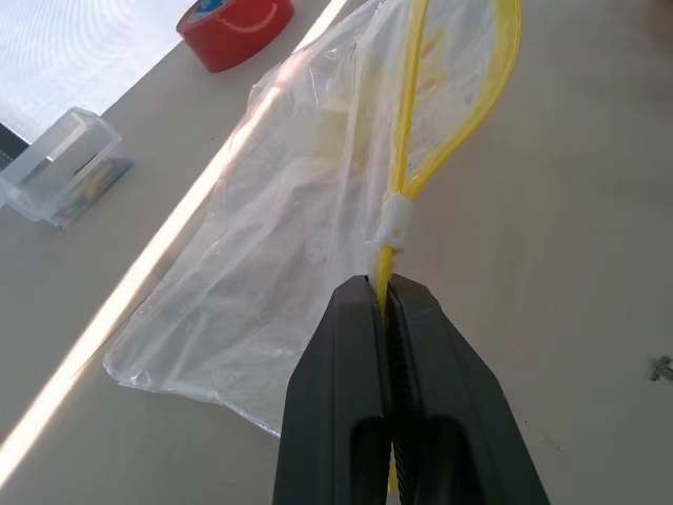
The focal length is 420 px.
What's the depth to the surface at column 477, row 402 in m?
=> 0.06 m
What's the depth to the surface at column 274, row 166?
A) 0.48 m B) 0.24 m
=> B
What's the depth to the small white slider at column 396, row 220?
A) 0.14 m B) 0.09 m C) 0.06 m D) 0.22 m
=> B
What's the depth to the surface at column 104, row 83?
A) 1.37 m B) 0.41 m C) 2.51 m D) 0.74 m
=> D
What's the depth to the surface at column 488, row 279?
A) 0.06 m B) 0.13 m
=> B
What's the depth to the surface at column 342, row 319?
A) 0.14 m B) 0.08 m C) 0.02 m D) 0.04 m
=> B
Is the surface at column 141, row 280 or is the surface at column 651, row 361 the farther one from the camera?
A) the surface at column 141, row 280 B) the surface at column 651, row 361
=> A
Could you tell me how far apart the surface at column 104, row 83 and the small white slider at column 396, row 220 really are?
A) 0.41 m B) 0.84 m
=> B
